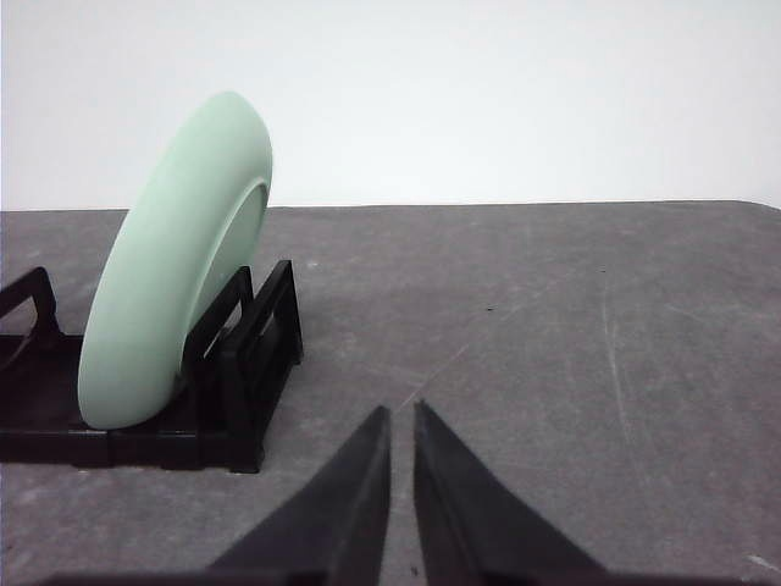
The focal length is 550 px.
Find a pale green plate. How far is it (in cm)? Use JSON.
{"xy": [190, 228], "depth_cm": 24.4}
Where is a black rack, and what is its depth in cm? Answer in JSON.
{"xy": [237, 366], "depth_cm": 28.1}
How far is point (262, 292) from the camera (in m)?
0.34
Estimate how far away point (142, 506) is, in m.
0.29
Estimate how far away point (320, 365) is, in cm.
40.0
